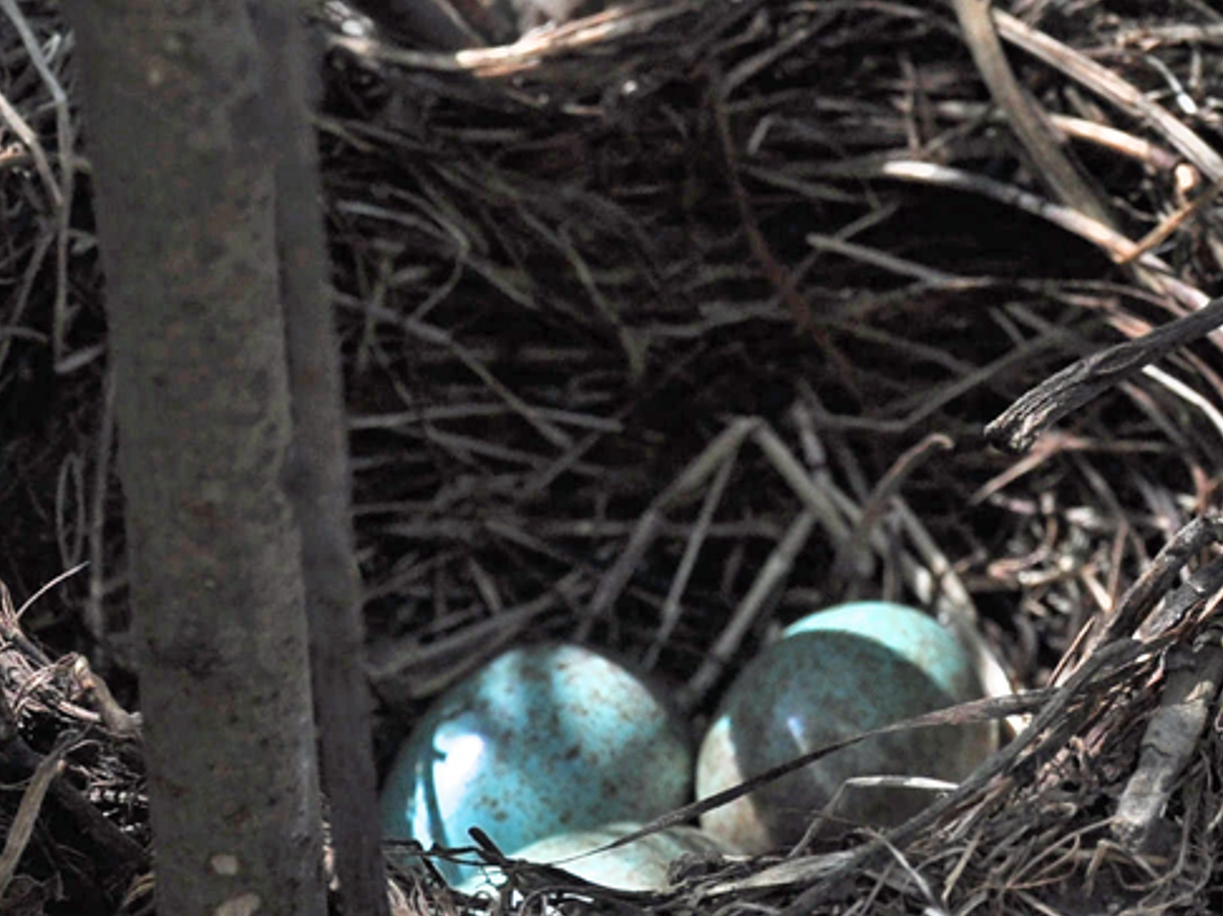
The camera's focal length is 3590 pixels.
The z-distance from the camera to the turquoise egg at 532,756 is 29.9 cm.
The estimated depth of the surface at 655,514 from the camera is 34.1 cm.
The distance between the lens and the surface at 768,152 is 32.9 cm.
